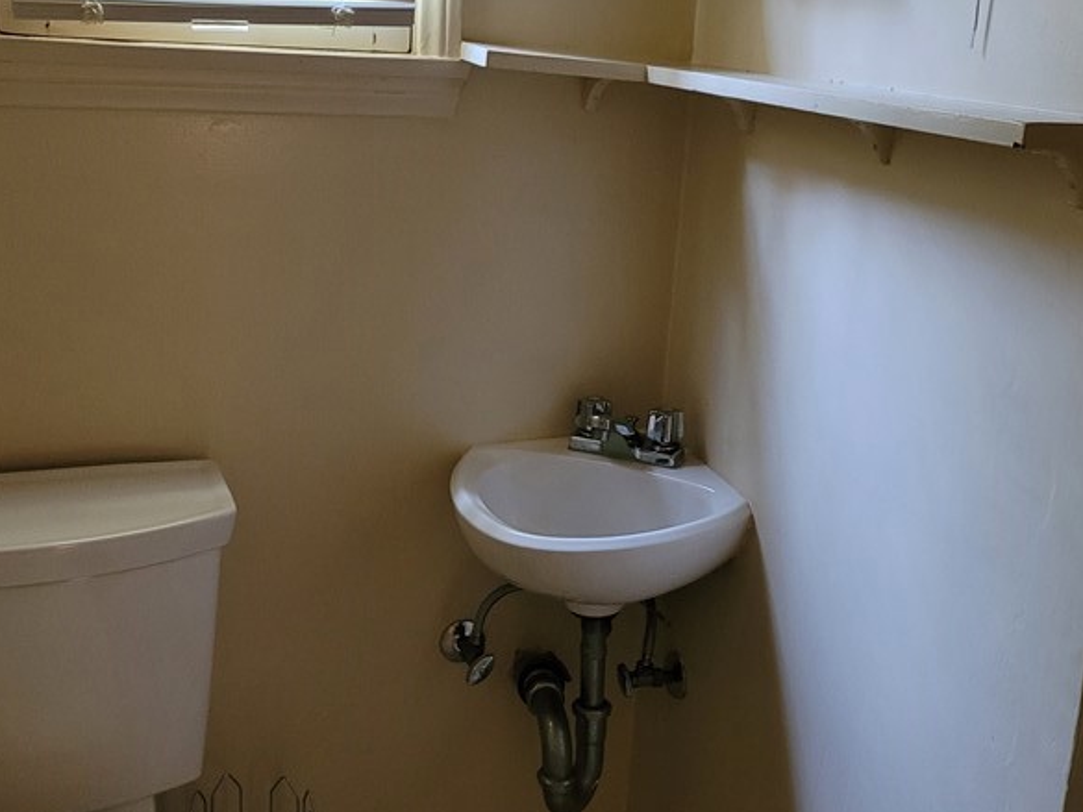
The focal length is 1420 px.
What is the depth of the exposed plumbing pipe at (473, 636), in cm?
183.6
